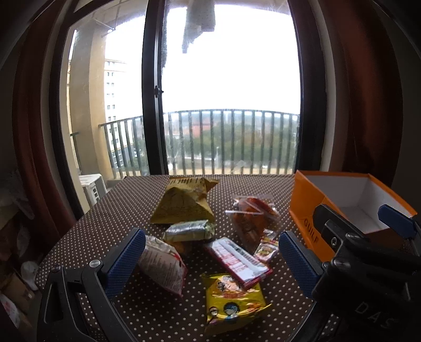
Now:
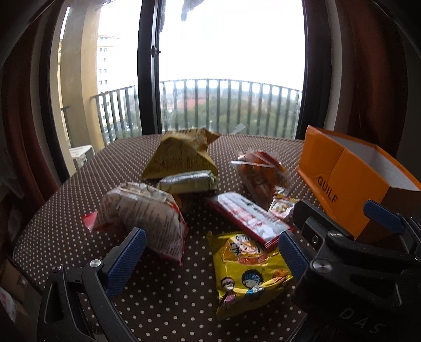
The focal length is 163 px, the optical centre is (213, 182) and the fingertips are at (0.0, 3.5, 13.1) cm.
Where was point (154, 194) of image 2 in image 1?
[161, 246]
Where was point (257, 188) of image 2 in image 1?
[246, 234]
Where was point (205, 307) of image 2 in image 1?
[198, 326]
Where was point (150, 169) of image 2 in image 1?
[157, 215]
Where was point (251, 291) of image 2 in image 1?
[229, 317]
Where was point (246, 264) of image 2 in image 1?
[228, 298]
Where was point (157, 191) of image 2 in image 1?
[163, 244]
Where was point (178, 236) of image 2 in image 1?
[178, 278]
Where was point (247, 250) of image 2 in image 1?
[230, 288]
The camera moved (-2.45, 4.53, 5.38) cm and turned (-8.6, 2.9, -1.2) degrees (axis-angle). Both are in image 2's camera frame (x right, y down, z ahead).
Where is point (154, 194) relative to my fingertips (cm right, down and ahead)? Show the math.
Match in image 1: (161, 246)
Lens distortion: too large to triangulate
Depth by eye ≈ 17.3 cm
Right of the camera ≈ -6.6 cm
Down from the camera ≈ 1.4 cm
Offset = (right, down, depth) - fingertips = (-6.6, 1.4, 17.3) - (0.0, 3.5, 13.1) = (-6.6, -2.1, 4.2) cm
Between the fingers? no
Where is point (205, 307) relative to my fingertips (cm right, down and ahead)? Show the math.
Match in image 1: (198, 326)
Lens distortion: too large to triangulate
Depth by eye ≈ 12.4 cm
Right of the camera ≈ -0.7 cm
Down from the camera ≈ 12.2 cm
Offset = (right, down, depth) - fingertips = (-0.7, 12.2, 12.4) - (0.0, 3.5, 13.1) = (-0.7, 8.7, -0.7) cm
Between the fingers? no
